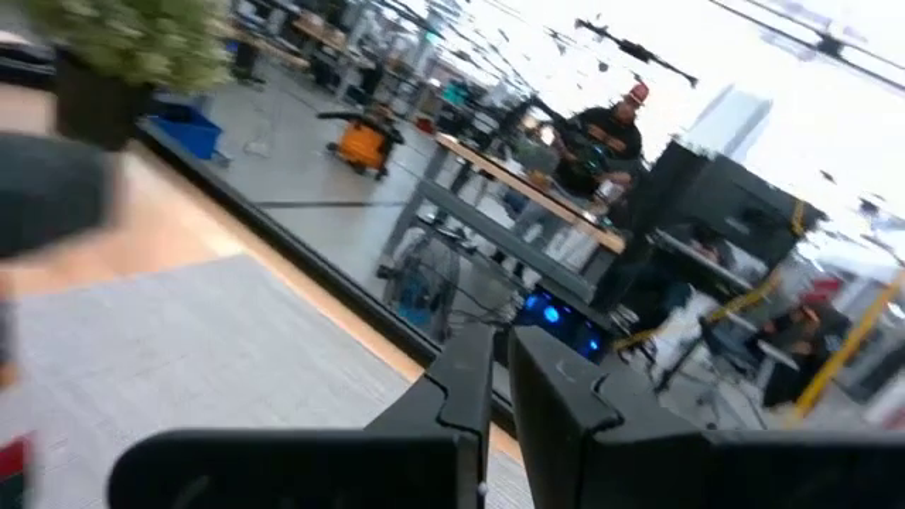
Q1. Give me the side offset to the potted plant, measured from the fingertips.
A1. Estimate: 11.2 inches to the left.

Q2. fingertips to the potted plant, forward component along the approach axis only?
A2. Looks like 13.2 inches.

